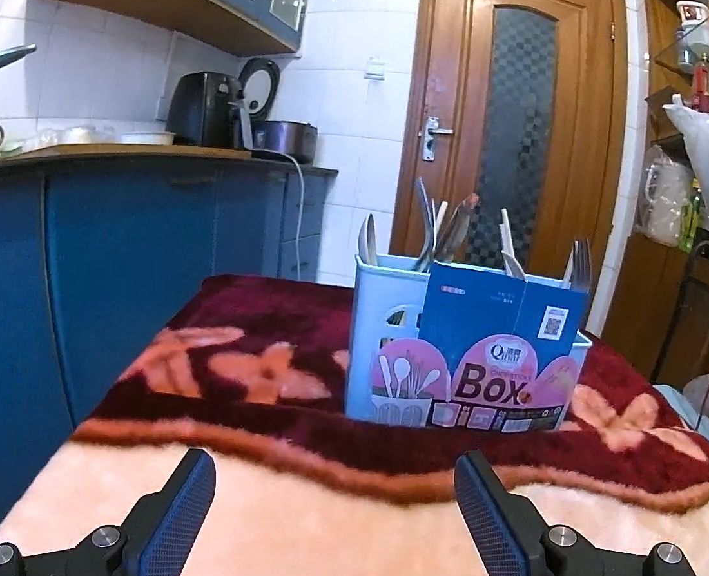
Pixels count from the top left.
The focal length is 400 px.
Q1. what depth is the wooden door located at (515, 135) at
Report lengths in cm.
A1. It's 136.0 cm away.

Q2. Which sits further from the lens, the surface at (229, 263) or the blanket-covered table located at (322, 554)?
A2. The farther one is the surface at (229, 263).

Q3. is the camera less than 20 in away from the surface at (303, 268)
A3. Nope

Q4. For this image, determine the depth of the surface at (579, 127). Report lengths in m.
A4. Roughly 1.278 m from the viewpoint.

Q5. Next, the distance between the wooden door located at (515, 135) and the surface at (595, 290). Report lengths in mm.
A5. 676 mm or so.

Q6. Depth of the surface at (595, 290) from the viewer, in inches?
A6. The surface at (595, 290) sits about 54.6 in away.

